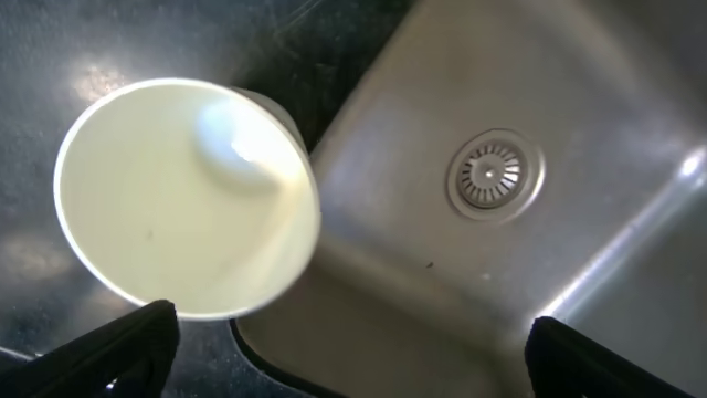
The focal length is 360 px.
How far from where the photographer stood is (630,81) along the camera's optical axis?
0.898 feet

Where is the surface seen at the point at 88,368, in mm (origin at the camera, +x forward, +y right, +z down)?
(67, -49, 31)

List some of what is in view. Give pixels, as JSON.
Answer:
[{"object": "cream cup", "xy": [181, 199]}]

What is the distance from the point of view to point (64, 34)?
0.165 metres

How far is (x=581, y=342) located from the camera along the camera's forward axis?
0.263ft

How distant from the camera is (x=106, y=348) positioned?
0.236 ft

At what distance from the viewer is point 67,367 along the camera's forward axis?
0.212 feet

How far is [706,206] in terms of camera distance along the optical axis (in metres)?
0.305

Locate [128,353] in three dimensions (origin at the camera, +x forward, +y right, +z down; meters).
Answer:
(0.077, -0.048, 0.032)

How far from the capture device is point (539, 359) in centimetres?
9.3

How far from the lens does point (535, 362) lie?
95 mm
